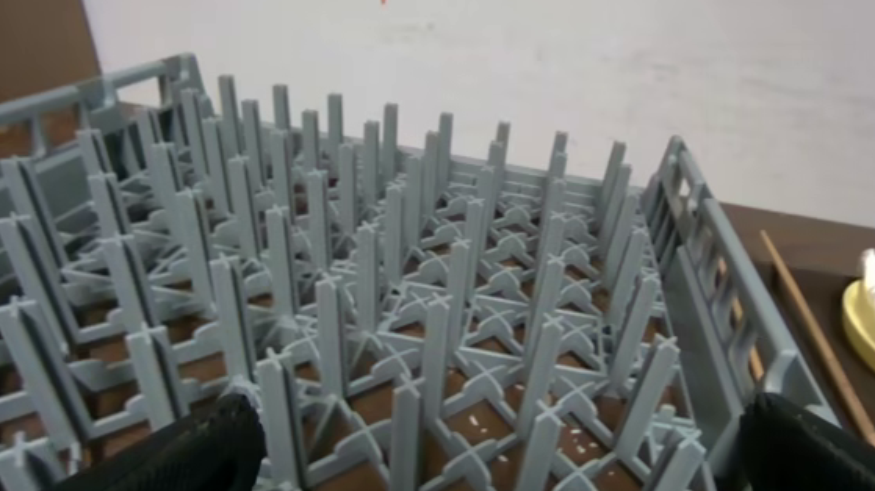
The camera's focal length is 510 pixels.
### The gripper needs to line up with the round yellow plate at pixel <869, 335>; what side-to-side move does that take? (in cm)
Right: 28.4 centimetres

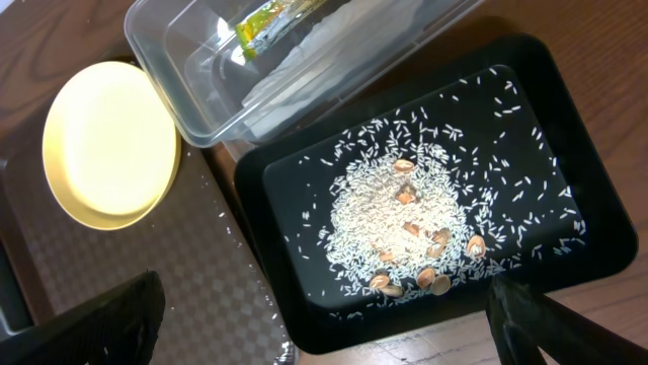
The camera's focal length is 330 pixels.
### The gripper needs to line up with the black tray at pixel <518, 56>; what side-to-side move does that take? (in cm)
Right: 15.8 centimetres

